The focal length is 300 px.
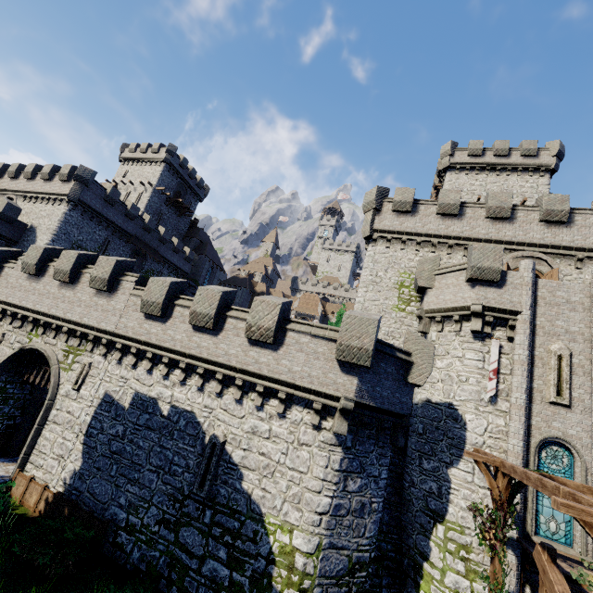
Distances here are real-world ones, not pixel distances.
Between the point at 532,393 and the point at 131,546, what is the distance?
1822 centimetres

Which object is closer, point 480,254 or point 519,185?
point 480,254

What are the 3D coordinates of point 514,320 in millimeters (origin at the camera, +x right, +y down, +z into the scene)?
(10499, 1137, 14266)

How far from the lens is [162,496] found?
12.2 metres

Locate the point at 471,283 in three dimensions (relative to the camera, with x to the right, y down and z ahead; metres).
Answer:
(9.12, -0.70, 15.48)

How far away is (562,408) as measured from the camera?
12922 millimetres

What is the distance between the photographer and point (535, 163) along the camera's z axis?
1226 inches

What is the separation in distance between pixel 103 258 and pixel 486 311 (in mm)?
20368

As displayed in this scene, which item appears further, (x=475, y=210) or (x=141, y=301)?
(x=475, y=210)

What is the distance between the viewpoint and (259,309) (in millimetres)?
12773

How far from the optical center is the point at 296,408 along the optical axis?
39.3 ft

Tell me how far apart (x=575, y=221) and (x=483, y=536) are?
61.6 ft

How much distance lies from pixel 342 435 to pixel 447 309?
934 cm

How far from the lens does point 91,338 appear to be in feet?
50.9

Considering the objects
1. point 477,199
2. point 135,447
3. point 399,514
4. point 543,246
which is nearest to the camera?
point 135,447

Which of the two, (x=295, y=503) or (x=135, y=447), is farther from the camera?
(x=135, y=447)

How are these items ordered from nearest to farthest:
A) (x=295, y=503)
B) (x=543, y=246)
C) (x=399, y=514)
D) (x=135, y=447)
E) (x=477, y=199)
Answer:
(x=295, y=503)
(x=135, y=447)
(x=399, y=514)
(x=543, y=246)
(x=477, y=199)

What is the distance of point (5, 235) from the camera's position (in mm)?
29625

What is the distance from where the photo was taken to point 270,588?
10.2 metres

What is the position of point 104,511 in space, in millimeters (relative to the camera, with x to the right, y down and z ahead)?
(-8192, 9179, 12633)

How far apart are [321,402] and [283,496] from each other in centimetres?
369

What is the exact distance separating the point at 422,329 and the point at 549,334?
563 centimetres

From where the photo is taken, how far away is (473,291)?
15.2m
